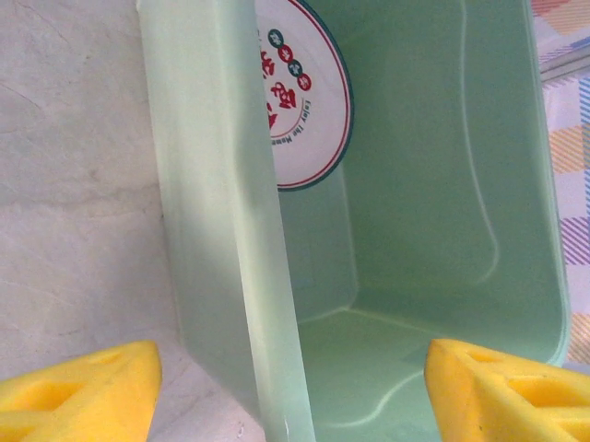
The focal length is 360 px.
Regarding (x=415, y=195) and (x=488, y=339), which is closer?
(x=488, y=339)

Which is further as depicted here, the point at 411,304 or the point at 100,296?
the point at 411,304

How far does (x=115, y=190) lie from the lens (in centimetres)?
26.8

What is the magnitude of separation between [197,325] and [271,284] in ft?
0.442

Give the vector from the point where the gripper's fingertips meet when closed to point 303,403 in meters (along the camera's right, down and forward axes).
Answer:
(0.004, 0.027, 0.030)

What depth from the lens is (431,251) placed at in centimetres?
32.7

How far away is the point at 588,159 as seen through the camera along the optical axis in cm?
66.3

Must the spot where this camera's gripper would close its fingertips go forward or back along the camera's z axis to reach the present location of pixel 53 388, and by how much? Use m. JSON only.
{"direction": "back", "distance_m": 0.023}

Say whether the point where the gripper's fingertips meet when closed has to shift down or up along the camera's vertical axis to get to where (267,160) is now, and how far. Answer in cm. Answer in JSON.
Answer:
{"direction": "up", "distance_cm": 5.6}

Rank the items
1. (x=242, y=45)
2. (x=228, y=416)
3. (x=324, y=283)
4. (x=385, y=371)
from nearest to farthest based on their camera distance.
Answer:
(x=242, y=45) → (x=385, y=371) → (x=228, y=416) → (x=324, y=283)

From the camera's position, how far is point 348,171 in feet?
1.296

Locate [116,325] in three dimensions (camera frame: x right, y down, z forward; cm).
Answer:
(-12.6, 7.5, 26.1)

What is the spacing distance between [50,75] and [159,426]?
26.8 cm

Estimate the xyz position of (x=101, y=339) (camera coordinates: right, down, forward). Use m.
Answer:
(-0.133, 0.083, 0.255)

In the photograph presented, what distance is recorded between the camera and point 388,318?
35.0 centimetres

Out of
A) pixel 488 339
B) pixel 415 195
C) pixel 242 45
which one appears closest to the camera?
pixel 242 45

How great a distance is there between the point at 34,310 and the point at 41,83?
153 millimetres

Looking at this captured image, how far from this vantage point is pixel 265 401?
118 millimetres

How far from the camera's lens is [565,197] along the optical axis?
686 mm

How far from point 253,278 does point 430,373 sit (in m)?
0.058

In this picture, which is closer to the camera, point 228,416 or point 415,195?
point 228,416

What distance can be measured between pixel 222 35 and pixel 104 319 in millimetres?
220

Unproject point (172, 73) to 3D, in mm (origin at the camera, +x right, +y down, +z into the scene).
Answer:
(-69, -88, 212)

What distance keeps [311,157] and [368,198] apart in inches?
3.58

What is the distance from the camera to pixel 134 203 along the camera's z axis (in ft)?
0.900

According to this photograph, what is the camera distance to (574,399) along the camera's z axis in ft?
0.209

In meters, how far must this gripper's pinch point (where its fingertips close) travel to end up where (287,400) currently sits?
0.036
